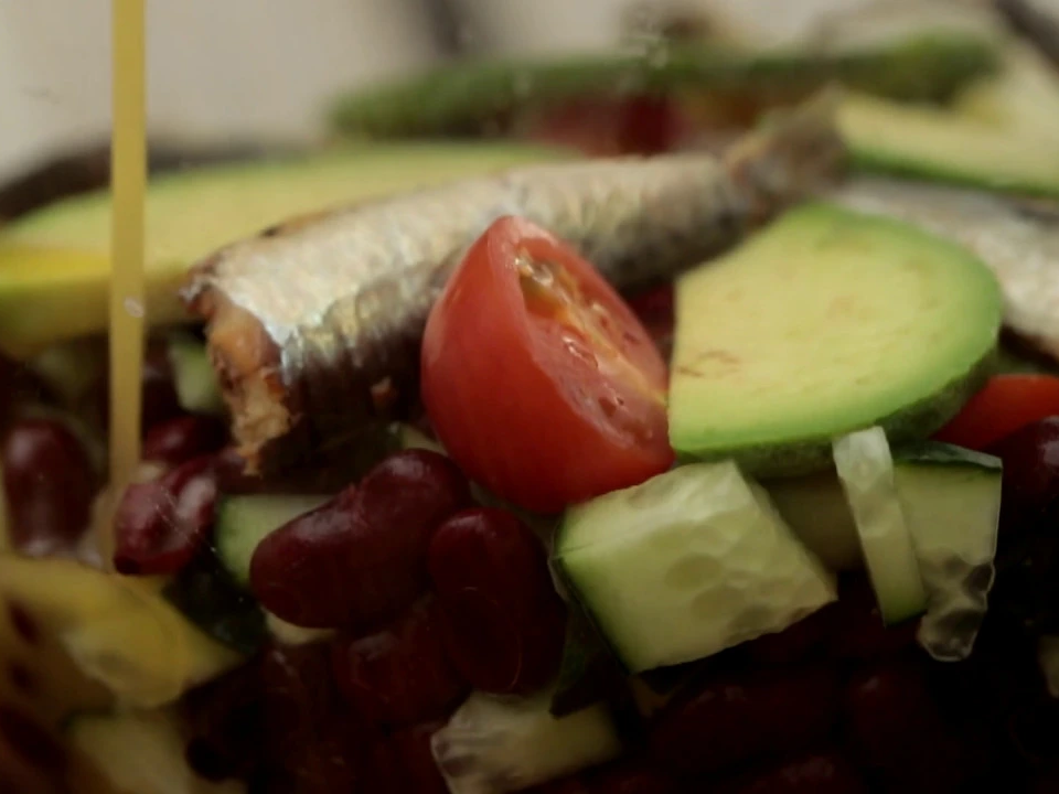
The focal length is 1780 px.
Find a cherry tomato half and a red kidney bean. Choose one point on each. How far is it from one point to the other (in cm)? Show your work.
Cherry tomato half: at (542, 373), depth ≈ 14.9 cm
Red kidney bean: at (360, 546), depth ≈ 15.4 cm
Offset across the image ≈ 2.2 cm
Depth offset = 15.4 - 14.9 = 0.5 cm
Total distance = sqrt(offset across the image^2 + depth offset^2) = sqrt(2.2^2 + 0.5^2) = 2.3 cm
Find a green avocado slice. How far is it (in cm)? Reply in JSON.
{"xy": [188, 227], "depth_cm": 18.7}
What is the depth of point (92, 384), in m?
0.178
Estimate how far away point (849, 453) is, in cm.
14.7
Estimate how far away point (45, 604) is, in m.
0.177
